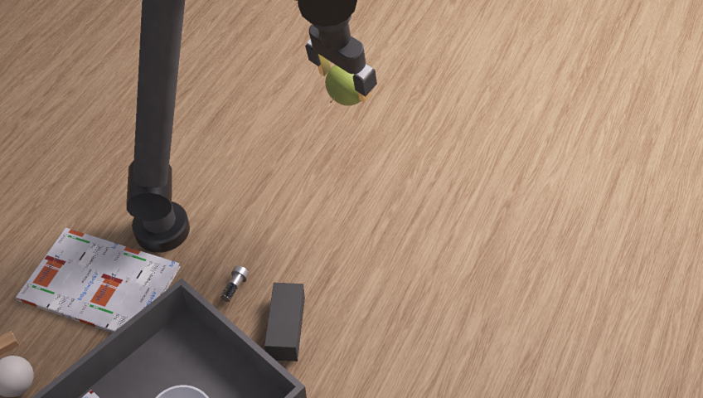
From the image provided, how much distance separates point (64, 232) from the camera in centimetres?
164.7

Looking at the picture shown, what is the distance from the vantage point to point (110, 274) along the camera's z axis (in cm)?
158.5

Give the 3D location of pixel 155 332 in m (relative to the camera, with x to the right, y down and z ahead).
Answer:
(-0.338, 0.230, 1.511)

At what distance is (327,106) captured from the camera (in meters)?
1.861

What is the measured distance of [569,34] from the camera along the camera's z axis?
1.994 meters

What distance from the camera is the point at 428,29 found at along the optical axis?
2.013 m

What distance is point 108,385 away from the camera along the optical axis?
145.4 centimetres

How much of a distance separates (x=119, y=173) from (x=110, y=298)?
0.305 meters

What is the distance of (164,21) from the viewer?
1244 mm

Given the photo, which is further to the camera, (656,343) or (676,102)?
(676,102)

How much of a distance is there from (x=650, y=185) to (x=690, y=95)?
283 millimetres

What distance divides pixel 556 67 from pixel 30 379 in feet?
4.067

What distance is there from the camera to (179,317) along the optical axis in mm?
1536

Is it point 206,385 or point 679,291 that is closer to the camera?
point 206,385

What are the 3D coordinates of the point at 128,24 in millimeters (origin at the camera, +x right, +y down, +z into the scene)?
(-519, -407, 2042)

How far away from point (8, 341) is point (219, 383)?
0.373 meters

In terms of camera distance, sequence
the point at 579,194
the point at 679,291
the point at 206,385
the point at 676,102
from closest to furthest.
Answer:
the point at 206,385 < the point at 679,291 < the point at 579,194 < the point at 676,102
